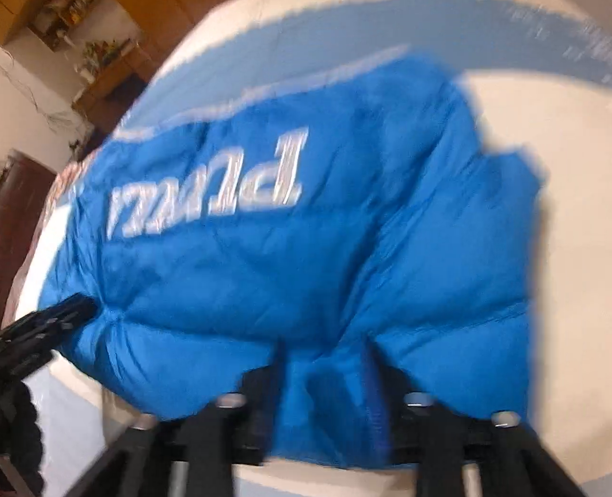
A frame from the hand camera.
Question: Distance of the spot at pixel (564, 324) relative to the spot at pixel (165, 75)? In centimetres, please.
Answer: 78.5

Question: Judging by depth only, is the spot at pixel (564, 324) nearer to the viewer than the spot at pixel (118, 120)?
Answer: yep

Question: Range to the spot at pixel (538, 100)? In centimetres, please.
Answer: 19.4

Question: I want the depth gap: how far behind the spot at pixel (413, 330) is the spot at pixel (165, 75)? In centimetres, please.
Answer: 41.3

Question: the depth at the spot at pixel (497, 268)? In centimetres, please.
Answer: 11.5

